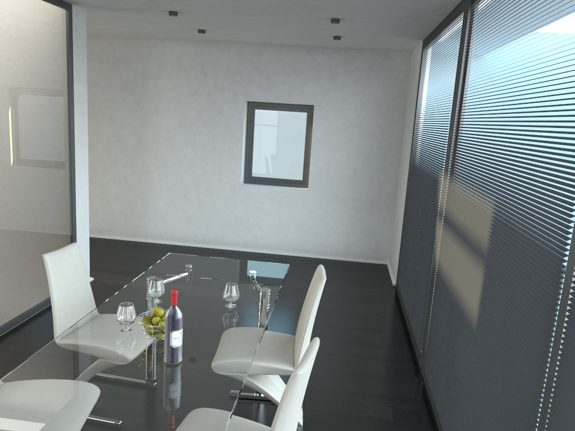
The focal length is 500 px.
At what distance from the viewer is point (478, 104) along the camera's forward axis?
2.89 meters

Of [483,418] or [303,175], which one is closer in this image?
[483,418]

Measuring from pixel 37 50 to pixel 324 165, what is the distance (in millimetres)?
3548

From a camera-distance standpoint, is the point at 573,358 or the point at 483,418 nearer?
the point at 573,358

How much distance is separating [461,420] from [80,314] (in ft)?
7.48

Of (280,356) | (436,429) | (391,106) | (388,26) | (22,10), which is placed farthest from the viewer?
(391,106)

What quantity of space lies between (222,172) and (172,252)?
1.24 metres

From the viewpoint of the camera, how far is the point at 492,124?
251 centimetres

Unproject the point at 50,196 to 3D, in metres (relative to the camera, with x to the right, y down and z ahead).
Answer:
(-2.11, -0.17, 4.43)

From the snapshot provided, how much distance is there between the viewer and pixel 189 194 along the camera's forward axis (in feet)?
22.1

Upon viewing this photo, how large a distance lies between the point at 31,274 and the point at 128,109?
120 inches

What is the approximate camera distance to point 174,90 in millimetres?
6503

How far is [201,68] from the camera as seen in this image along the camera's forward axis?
6.41m

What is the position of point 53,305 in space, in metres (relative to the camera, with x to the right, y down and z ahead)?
(-1.35, 0.52, 2.86)

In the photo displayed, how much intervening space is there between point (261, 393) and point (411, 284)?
7.03 ft

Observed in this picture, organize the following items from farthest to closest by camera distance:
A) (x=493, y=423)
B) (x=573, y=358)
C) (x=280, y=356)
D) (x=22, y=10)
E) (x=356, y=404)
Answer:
(x=22, y=10) > (x=356, y=404) > (x=280, y=356) > (x=493, y=423) > (x=573, y=358)

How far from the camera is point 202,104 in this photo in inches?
256

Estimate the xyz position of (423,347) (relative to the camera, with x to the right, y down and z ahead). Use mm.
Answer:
(1033, 1003, 3778)

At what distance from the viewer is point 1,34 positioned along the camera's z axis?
3.65 meters

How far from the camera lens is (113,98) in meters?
6.62

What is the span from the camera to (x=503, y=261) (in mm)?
2142

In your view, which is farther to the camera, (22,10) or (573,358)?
(22,10)

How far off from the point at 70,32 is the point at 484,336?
4256mm
